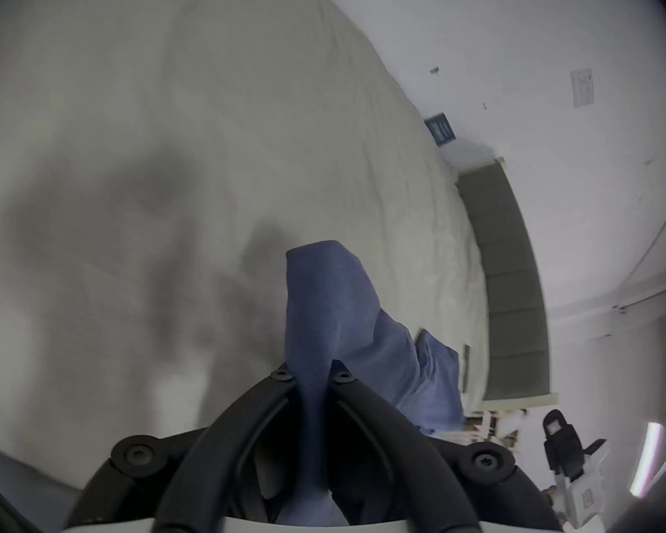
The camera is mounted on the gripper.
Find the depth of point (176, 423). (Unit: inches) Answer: The camera is 3.9 in from point (176, 423).
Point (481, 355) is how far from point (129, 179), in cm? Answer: Just about 97.2 cm.
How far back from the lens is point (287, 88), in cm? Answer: Approximately 20.8 cm.
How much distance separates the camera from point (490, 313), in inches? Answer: It's 31.6 in away.
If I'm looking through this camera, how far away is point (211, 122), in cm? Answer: Point (211, 122) sits about 13.9 cm away.
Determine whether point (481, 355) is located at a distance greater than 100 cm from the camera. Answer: no
